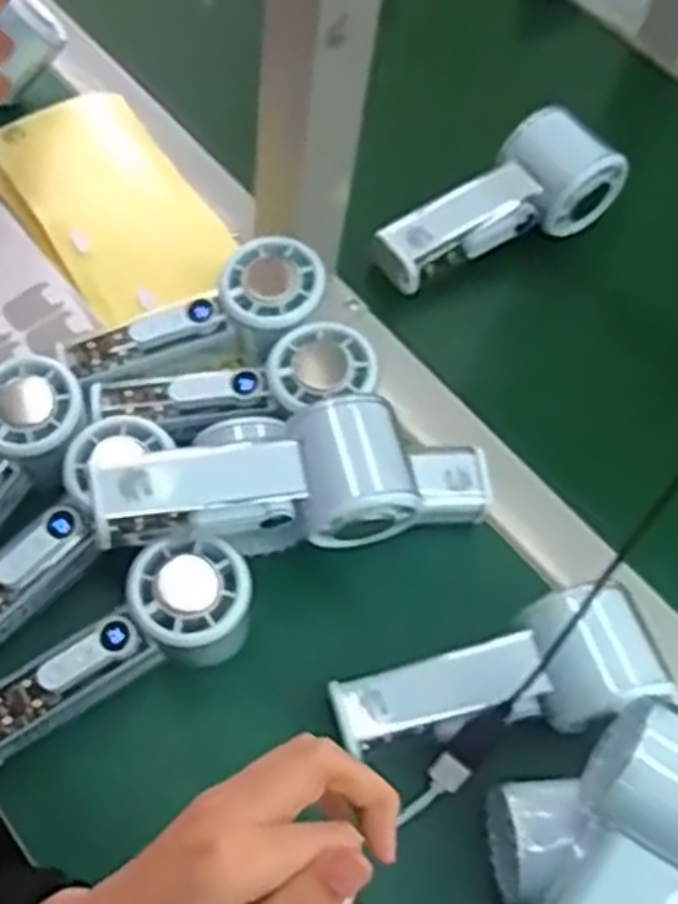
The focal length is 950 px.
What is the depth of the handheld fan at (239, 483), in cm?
45.4
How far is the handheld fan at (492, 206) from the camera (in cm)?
57.8
